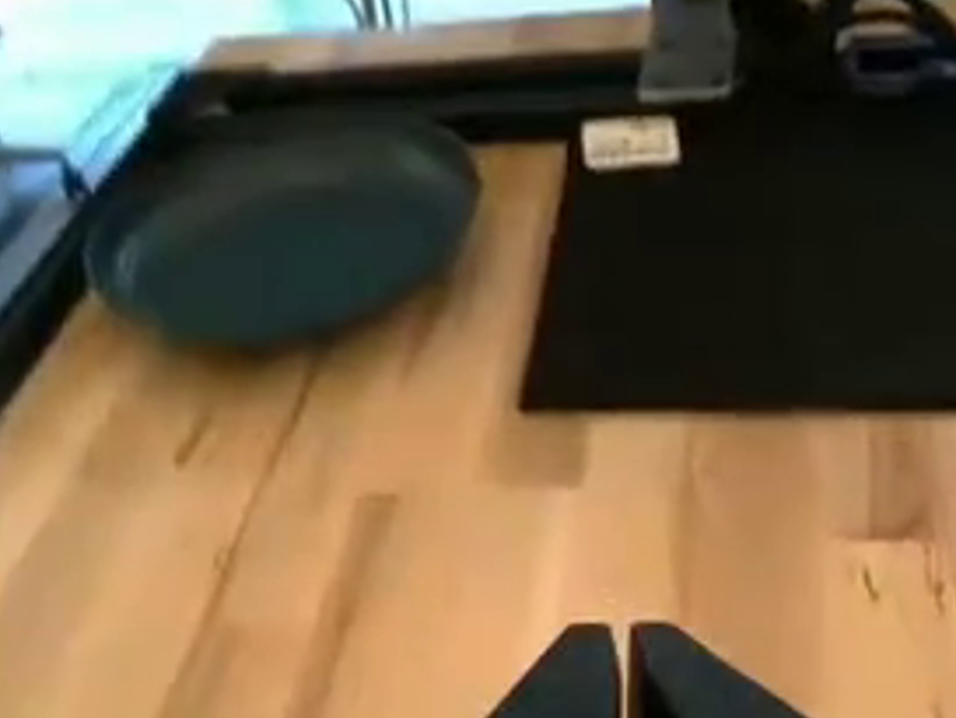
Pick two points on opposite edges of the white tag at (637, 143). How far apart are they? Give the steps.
Physical size ≈ 5.3 cm
Edges: (583, 143), (677, 143)
Apparent size = 677 - 583 = 94 px
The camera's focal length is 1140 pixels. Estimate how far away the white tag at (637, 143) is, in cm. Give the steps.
Depth = focal length * physical size / apparent size = 1140 * 5.3 / 94 = 64.3 cm
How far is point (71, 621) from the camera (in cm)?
41.4
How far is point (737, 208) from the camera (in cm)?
57.1
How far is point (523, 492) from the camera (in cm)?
42.4
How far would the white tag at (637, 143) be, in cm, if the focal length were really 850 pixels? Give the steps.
Depth = focal length * physical size / apparent size = 850 * 5.3 / 94 = 47.9 cm
